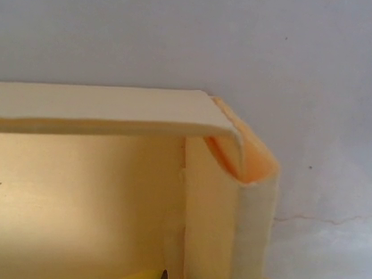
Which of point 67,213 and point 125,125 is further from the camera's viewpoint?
point 67,213

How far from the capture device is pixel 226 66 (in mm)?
80

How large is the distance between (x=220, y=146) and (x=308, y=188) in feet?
0.14

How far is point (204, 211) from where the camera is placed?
0.07 meters

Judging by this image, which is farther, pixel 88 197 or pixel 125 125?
pixel 88 197

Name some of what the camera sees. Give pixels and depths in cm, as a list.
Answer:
- box (44,215): 8.9 cm

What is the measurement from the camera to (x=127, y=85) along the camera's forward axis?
7.9 cm

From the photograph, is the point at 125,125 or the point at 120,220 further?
the point at 120,220

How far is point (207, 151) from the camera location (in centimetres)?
6.4

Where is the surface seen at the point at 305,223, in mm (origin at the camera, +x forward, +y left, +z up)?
(98, -34, -24)

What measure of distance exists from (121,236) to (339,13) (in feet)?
0.25

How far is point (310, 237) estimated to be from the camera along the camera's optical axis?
0.329ft

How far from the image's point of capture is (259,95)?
8.3cm

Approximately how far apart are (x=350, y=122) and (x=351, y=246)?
0.04 m

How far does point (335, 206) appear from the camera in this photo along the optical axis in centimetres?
9.7

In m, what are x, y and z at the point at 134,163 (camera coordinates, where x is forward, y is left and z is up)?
(0.086, 0.013, -0.006)

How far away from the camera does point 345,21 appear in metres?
0.08

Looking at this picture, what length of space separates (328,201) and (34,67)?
8.2 centimetres
